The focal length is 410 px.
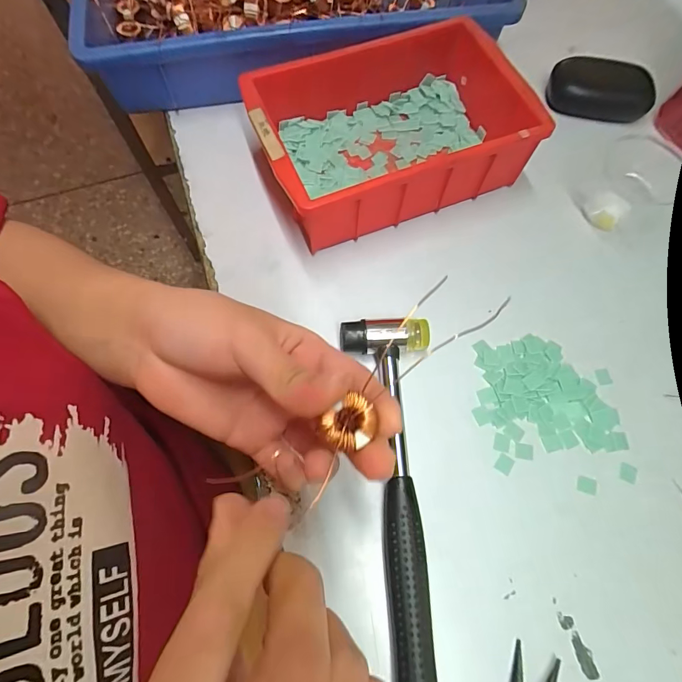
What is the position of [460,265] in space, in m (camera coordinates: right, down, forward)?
(0.091, -0.057, 0.310)

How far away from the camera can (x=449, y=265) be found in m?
0.31

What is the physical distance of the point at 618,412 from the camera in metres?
0.27

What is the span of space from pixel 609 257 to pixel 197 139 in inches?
14.08

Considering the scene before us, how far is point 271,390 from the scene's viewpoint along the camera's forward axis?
0.16m

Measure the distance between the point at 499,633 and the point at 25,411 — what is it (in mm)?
262

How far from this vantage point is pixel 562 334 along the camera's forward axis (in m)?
0.29

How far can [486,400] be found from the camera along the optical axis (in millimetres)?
278

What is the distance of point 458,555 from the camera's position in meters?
0.25

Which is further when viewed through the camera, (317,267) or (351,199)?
(317,267)

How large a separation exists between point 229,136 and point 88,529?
0.32 meters

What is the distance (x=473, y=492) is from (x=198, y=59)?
0.38m

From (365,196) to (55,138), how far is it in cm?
144.9

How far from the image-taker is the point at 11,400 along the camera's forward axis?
0.16 meters

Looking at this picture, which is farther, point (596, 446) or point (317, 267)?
point (317, 267)

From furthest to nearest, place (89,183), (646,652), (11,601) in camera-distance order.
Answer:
(89,183)
(646,652)
(11,601)

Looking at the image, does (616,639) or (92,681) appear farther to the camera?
(616,639)

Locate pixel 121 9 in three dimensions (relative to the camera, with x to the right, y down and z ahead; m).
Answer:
(-0.206, -0.310, 0.381)

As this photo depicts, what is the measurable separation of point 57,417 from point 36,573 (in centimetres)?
5.7

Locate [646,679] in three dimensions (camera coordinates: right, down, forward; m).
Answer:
(0.167, 0.185, 0.222)

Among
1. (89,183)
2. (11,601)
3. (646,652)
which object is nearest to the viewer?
(11,601)

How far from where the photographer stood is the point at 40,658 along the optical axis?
0.464 feet

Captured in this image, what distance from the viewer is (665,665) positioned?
8.82 inches
